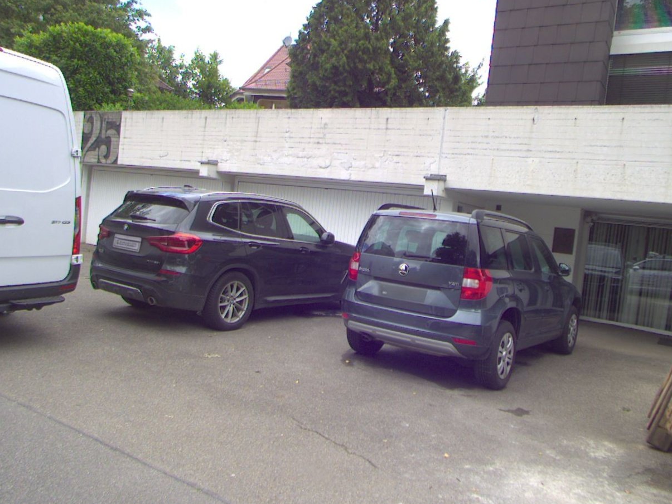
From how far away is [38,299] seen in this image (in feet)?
17.4

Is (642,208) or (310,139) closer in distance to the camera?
(642,208)

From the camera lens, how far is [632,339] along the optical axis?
890 centimetres

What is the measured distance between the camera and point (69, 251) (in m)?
5.54

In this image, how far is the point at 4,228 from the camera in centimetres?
499

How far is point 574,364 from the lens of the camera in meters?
6.80

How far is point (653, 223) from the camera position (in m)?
9.93

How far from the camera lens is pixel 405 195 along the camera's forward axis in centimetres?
1031

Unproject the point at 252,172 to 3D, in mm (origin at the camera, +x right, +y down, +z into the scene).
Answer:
(-1748, -1609, 11626)

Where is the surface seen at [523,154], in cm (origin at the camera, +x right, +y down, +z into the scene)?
(295, -148, 850)

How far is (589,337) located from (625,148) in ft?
9.84

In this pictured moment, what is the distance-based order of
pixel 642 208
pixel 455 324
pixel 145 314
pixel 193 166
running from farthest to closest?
pixel 193 166, pixel 642 208, pixel 145 314, pixel 455 324

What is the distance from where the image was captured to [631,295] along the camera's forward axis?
33.7 ft

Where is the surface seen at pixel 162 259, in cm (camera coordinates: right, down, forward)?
(-193, 8, 621)

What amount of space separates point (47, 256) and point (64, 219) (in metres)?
0.38

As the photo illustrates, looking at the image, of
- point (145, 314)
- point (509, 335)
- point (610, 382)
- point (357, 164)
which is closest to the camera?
point (509, 335)

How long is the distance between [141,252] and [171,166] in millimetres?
7130

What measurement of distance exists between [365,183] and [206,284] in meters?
4.81

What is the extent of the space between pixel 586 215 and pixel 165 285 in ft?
26.3

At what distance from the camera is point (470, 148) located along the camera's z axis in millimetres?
8992

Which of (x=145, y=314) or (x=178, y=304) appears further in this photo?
(x=145, y=314)

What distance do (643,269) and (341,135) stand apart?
622 cm

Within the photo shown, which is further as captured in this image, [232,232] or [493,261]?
[232,232]
